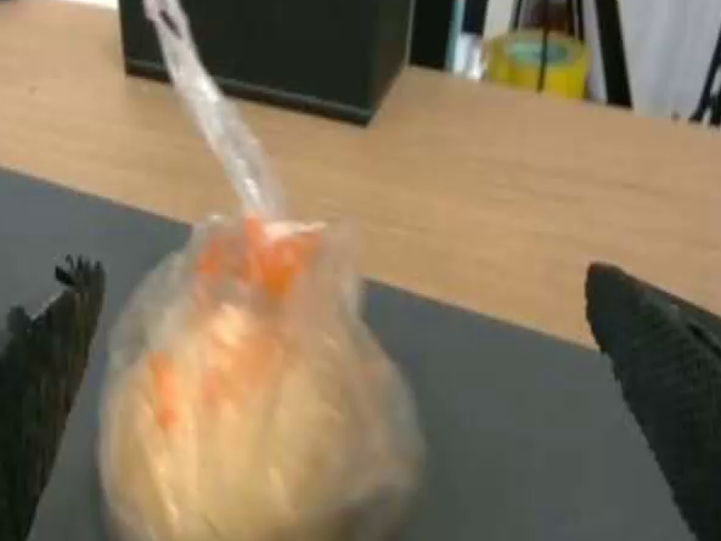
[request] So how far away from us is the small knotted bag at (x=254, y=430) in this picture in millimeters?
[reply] 154 millimeters
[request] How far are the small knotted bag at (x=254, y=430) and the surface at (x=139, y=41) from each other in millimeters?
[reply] 354 millimeters
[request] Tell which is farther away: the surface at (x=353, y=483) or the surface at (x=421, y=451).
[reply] the surface at (x=421, y=451)
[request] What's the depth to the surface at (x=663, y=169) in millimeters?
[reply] 421 millimeters
